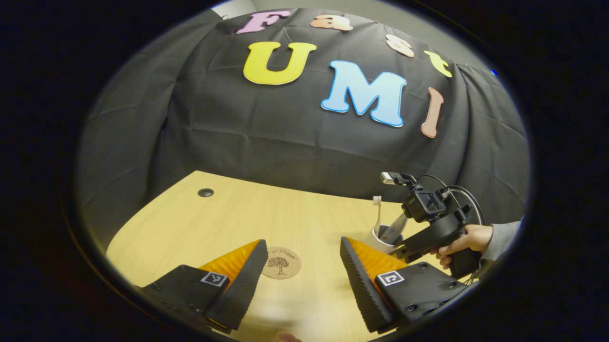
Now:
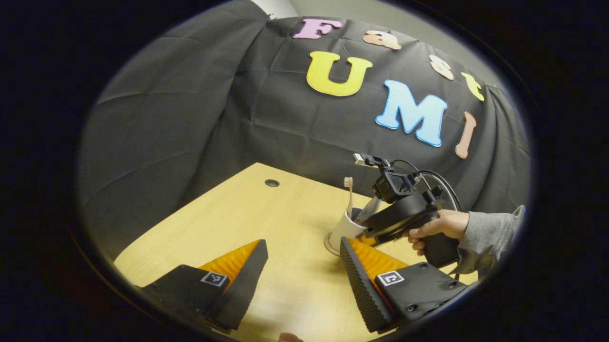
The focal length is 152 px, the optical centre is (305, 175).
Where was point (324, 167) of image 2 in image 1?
[269, 166]
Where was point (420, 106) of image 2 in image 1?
[373, 84]
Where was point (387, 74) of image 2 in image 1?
[335, 55]
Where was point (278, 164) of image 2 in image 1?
[220, 169]
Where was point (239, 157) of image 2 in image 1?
[185, 166]
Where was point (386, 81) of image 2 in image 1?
[332, 63]
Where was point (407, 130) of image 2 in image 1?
[360, 112]
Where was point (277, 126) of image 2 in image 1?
[214, 127]
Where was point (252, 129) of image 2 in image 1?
[192, 135]
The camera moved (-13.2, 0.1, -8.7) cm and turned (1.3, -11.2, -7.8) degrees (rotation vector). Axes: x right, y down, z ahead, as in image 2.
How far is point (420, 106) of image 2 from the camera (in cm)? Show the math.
Same point in image 1: (373, 84)
Lens distortion: too large to triangulate
Estimated depth: about 59.9 cm
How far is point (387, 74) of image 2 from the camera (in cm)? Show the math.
Same point in image 1: (335, 55)
Lens distortion: too large to triangulate
Estimated depth: about 59.3 cm
